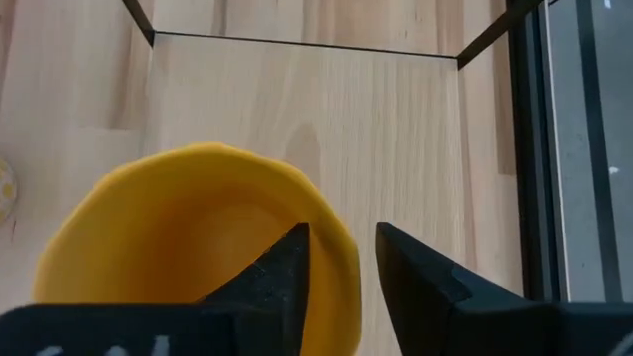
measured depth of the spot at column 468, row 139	26.7 cm
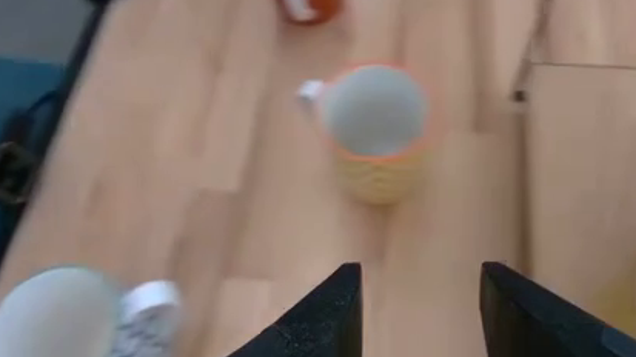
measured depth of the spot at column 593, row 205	36.6 cm
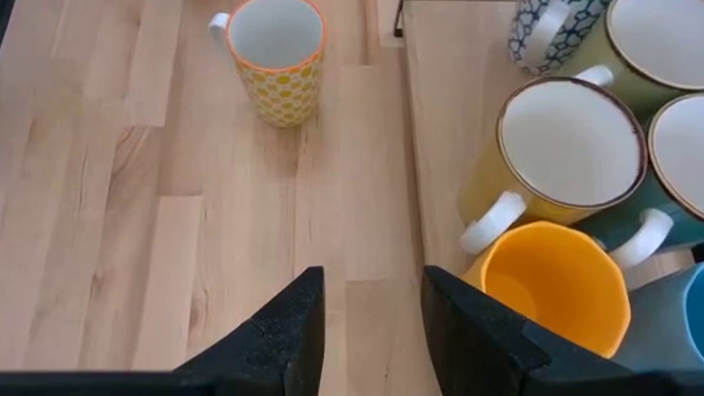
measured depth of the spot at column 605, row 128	28.0 cm
